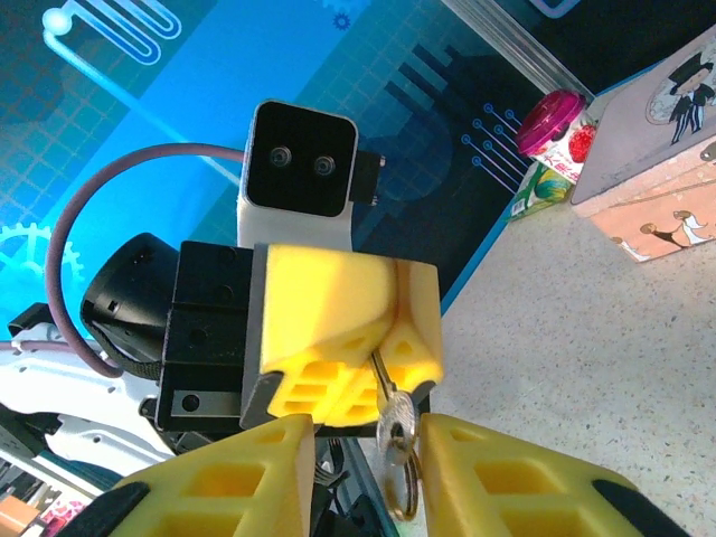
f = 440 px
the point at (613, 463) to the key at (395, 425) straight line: 29 centimeters
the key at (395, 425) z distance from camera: 9 centimeters
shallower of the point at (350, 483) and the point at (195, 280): The point at (195, 280)
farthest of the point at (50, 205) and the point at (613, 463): The point at (50, 205)
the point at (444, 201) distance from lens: 79 centimeters
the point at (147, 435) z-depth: 30 centimeters
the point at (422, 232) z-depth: 78 centimeters
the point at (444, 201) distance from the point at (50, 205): 64 centimeters
